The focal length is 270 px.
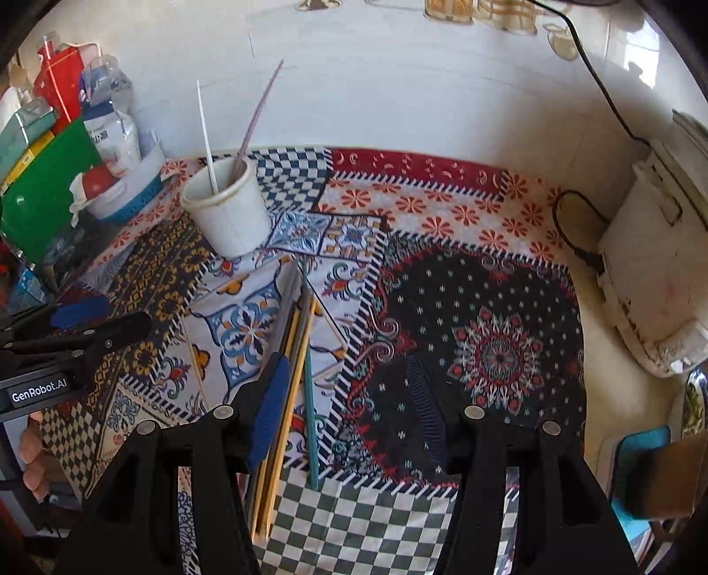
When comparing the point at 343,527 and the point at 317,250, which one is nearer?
the point at 343,527

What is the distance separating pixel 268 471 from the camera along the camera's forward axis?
185 mm

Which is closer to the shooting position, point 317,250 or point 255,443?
point 255,443

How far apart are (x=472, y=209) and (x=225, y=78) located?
0.402 meters

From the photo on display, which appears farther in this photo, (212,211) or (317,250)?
(317,250)

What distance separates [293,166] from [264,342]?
0.909 feet

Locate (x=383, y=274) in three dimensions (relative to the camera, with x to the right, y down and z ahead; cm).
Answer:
(4.0, -1.9, 28.4)

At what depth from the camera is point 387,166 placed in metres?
0.350

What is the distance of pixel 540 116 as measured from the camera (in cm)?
21.8

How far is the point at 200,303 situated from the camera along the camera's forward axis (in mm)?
280

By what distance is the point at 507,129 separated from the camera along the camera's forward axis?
0.254 meters

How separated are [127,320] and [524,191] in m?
0.447

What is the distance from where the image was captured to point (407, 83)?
25.0 cm

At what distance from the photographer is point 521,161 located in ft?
0.924

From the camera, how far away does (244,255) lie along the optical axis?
1.028 ft

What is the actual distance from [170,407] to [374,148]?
40.4 cm

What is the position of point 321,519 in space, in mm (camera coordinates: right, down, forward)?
(-20, 185, 164)
